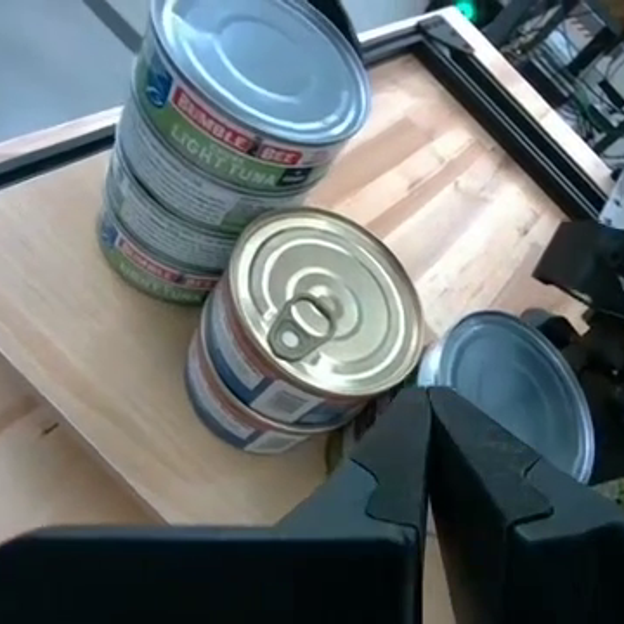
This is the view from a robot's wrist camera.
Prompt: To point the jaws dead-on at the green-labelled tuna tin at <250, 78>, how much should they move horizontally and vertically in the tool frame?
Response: left 5.6 cm, then up 6.7 cm

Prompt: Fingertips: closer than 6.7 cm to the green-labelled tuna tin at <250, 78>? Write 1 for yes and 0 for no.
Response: 0

